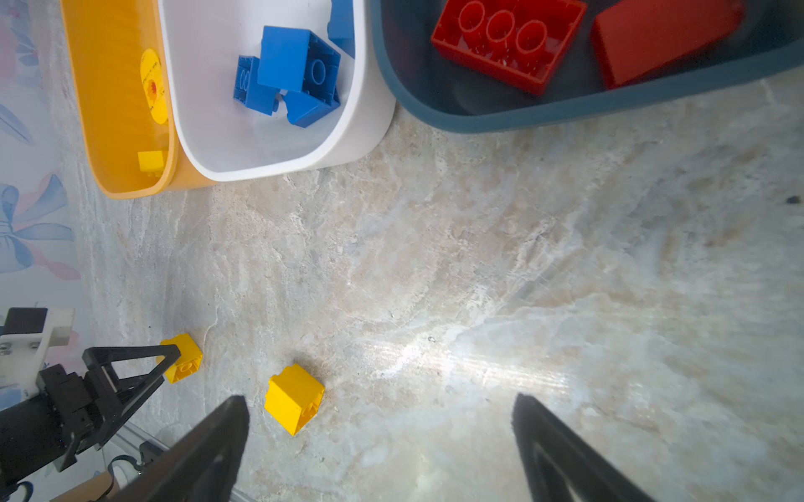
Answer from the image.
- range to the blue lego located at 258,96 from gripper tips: 211 millimetres
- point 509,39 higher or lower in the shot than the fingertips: higher
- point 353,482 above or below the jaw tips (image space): below
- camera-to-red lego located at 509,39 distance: 138 millimetres
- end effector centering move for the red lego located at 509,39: 65 millimetres to the right and 112 millimetres up
